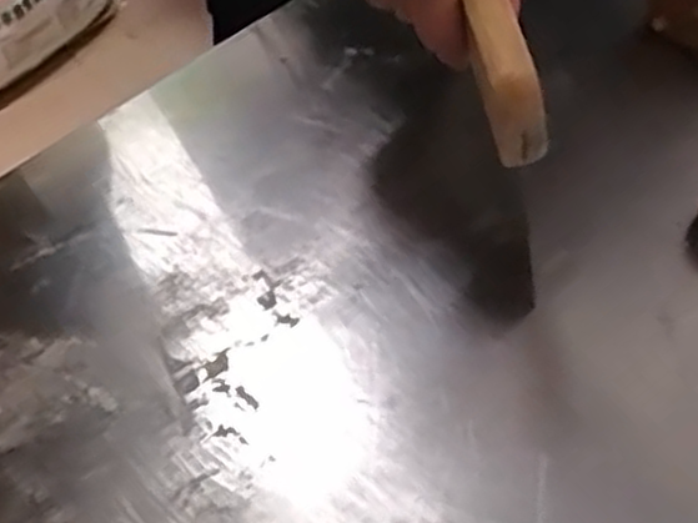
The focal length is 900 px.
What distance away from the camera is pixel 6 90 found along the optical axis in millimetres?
1557

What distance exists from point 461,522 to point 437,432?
33 millimetres

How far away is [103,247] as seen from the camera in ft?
1.196

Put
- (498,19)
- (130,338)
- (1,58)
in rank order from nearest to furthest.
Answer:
(498,19) → (130,338) → (1,58)

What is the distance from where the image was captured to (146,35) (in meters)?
1.625

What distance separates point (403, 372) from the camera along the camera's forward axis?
1.070 ft

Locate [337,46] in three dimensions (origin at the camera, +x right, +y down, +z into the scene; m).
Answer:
(-0.004, -0.100, 0.437)

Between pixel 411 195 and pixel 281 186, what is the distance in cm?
5.4

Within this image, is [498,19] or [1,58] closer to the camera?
[498,19]

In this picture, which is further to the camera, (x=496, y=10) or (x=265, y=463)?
(x=265, y=463)

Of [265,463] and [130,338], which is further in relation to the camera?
[130,338]

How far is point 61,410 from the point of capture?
320mm

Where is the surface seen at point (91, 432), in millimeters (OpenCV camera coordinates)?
(-87, 59, 315)

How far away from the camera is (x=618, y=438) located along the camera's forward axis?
308 millimetres

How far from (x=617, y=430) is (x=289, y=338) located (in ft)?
0.405

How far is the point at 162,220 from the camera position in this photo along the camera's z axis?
1.213 ft

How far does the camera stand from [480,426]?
30.9cm

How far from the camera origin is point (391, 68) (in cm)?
42.8

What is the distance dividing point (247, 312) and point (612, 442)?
14.1 centimetres

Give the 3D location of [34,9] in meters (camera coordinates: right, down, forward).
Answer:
(-0.481, -0.386, 1.487)

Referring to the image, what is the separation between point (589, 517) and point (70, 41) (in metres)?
1.468

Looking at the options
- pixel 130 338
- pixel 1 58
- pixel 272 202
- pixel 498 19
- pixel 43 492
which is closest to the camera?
pixel 498 19

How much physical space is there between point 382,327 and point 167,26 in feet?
4.626
